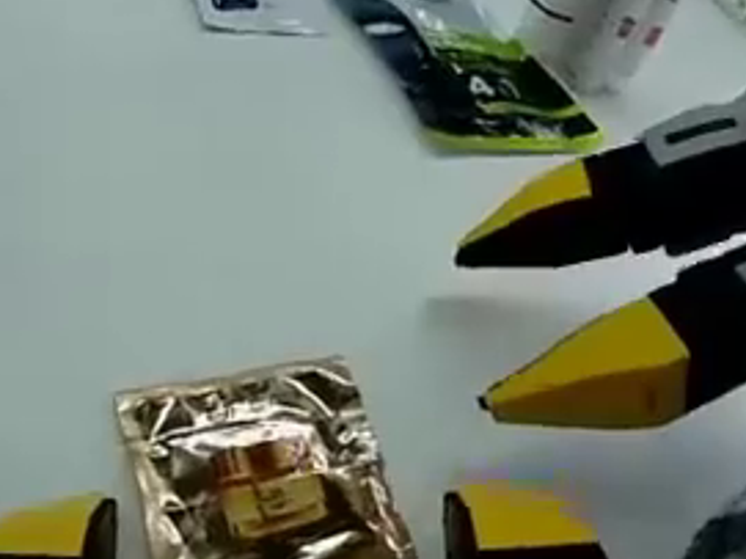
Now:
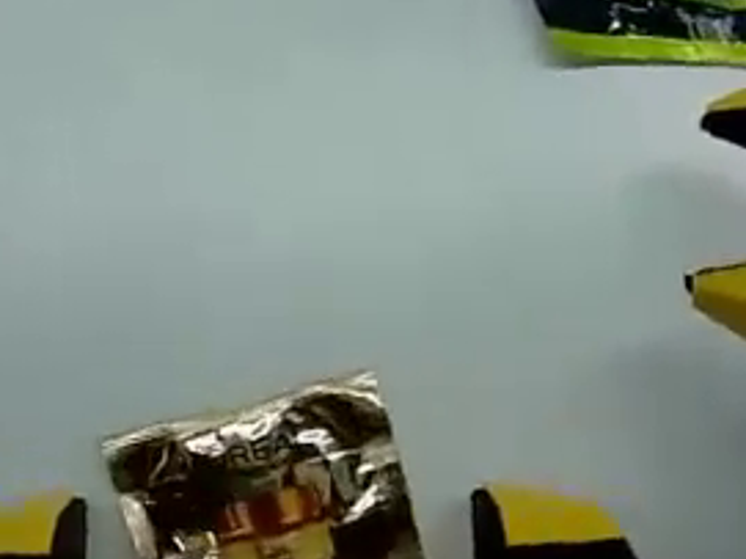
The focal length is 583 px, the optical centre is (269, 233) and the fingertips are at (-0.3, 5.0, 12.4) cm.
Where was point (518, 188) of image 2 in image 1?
[421, 237]
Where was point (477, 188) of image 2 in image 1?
[392, 234]
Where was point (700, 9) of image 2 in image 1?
[535, 119]
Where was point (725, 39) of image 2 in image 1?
[556, 136]
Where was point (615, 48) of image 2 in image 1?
[479, 145]
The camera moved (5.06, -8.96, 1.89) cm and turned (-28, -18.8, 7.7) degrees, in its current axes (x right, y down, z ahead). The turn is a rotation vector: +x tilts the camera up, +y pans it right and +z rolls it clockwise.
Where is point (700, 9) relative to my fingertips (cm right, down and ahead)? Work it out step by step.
Same point in image 1: (535, 119)
Lens distortion: too large to triangulate
Depth by eye ≈ 17.9 cm
Right of the camera ≈ 17.8 cm
Down from the camera ≈ -9.3 cm
Offset = (right, down, depth) − fingertips = (17.8, -9.3, 17.9) − (-0.3, 5.0, 12.4) = (18.1, -14.3, 5.5) cm
Between the fingers? no
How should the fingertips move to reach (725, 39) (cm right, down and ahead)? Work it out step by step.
Same point in image 1: (556, 136)
Lens distortion: too large to triangulate
Depth by eye ≈ 17.7 cm
Right of the camera ≈ 18.9 cm
Down from the camera ≈ -8.0 cm
Offset = (right, down, depth) − fingertips = (18.9, -8.0, 17.7) − (-0.3, 5.0, 12.4) = (19.2, -13.0, 5.3) cm
Between the fingers? no
